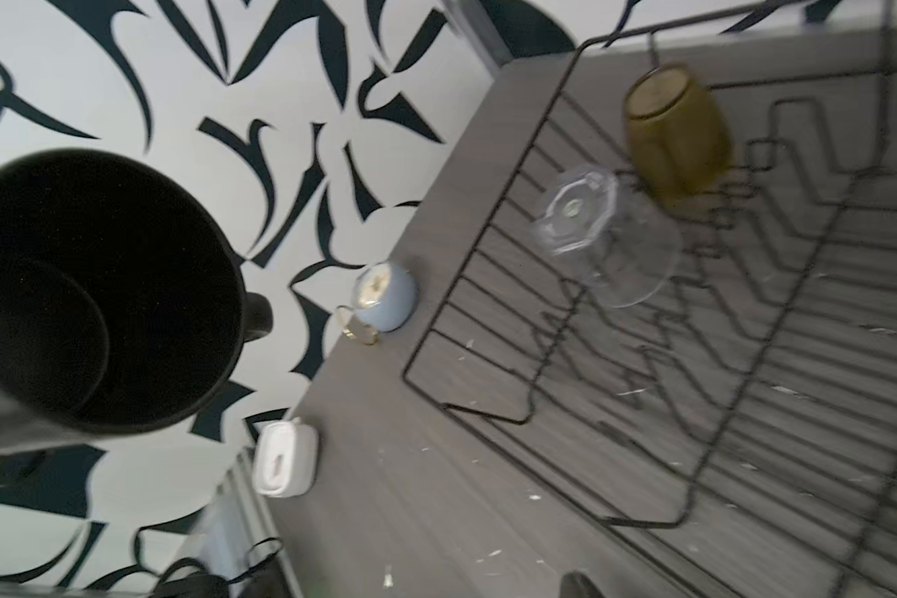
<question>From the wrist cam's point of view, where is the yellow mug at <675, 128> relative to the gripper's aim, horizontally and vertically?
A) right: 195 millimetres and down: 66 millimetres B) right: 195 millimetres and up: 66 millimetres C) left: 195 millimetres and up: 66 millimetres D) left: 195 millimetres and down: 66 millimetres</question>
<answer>B</answer>
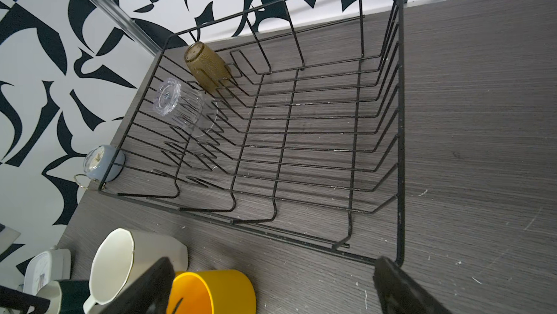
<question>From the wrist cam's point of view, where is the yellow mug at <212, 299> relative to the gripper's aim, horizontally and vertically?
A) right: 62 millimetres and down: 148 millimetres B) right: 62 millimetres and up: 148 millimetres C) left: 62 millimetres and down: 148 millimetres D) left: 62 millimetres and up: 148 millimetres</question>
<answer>C</answer>
